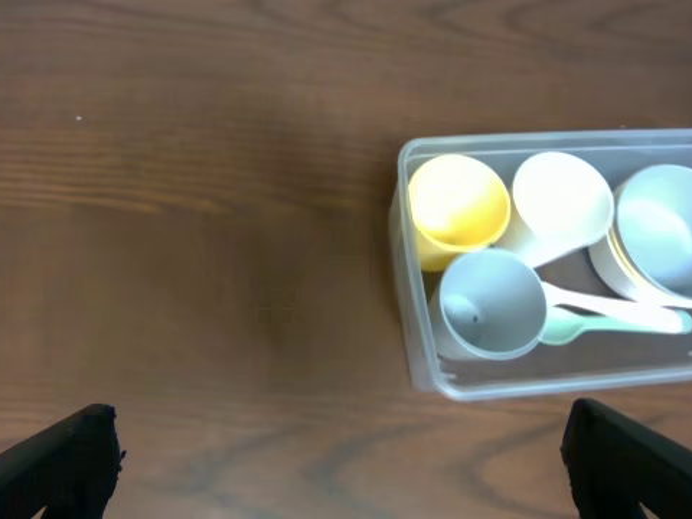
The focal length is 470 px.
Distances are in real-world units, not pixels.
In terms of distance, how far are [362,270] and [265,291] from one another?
3.36 inches

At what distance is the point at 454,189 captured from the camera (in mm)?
377

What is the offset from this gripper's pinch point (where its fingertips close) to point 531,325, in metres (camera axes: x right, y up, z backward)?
(0.132, -0.011, -0.232)

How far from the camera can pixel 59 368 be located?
0.35 meters

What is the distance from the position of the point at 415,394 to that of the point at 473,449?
61 mm

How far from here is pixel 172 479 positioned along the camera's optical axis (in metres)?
0.34

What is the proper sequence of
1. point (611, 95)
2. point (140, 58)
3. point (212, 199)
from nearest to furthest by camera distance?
point (212, 199), point (140, 58), point (611, 95)

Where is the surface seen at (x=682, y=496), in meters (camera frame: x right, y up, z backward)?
(0.044, -0.031, -0.062)

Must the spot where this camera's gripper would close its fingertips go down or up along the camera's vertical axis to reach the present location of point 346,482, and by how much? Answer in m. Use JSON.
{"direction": "down", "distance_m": 0.133}

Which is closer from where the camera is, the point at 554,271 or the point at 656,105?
the point at 554,271

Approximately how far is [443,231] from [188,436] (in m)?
0.25

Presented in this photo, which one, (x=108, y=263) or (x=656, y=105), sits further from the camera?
(x=656, y=105)

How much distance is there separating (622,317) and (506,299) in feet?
0.42

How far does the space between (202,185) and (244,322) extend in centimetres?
13.3

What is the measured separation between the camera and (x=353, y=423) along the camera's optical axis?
0.36 m

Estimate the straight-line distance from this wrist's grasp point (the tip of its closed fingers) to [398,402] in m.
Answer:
0.29

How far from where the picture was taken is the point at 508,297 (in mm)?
355

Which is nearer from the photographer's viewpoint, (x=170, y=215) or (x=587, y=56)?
(x=170, y=215)

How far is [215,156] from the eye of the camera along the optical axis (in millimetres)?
432

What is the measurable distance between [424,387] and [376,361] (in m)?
0.04

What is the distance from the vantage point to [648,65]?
534 mm

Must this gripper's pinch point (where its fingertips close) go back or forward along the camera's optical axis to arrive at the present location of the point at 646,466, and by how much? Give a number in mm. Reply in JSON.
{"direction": "back", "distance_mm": 26}

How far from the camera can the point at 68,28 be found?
462 millimetres

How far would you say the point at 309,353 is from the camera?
1.247ft

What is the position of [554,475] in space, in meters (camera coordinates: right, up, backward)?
(0.164, -0.169, -0.369)

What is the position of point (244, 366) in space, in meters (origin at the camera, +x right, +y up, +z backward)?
(-0.081, -0.085, -0.370)

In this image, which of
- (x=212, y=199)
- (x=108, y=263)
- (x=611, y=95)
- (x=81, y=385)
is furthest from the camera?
(x=611, y=95)
